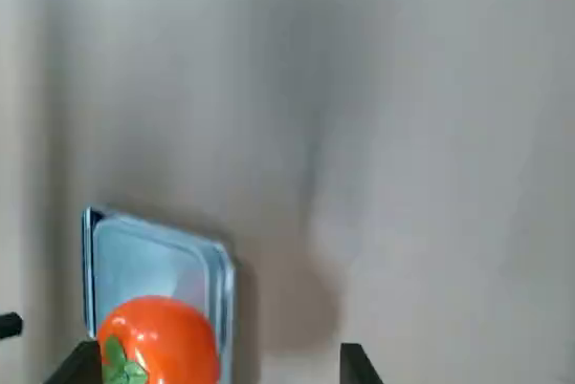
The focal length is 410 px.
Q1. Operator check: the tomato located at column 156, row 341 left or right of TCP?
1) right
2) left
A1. 2

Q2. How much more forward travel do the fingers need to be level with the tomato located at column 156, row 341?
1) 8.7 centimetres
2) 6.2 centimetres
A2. 1

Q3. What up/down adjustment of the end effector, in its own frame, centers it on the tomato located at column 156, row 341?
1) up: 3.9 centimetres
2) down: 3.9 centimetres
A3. 2

